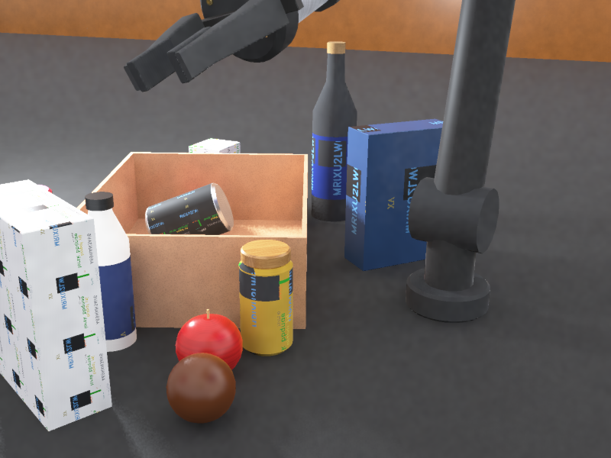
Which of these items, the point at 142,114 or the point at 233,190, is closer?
the point at 233,190

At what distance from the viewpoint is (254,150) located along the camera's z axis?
1736 mm

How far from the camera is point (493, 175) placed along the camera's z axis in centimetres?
154.5

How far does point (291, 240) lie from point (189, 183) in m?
0.438

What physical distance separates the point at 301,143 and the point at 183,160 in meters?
0.628

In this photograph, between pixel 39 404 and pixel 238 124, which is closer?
pixel 39 404

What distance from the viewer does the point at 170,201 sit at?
1032 mm

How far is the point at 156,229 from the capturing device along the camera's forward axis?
3.345 ft

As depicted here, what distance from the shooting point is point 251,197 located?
1.240 metres

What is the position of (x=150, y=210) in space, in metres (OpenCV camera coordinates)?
(-0.222, -0.027, 1.034)

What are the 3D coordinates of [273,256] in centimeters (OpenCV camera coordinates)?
(-3.5, 3.0, 78.0)

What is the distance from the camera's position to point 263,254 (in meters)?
0.784

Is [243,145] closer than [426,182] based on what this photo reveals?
No

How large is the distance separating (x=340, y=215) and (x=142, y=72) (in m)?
0.848

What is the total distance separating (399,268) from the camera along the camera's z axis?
1066mm

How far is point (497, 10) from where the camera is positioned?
2.748ft

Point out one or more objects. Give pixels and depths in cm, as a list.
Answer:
- bottle (113,272): 79.9 cm
- jar (266,297): 79.0 cm
- box (386,190): 102.6 cm

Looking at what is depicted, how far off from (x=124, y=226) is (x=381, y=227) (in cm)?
41.9
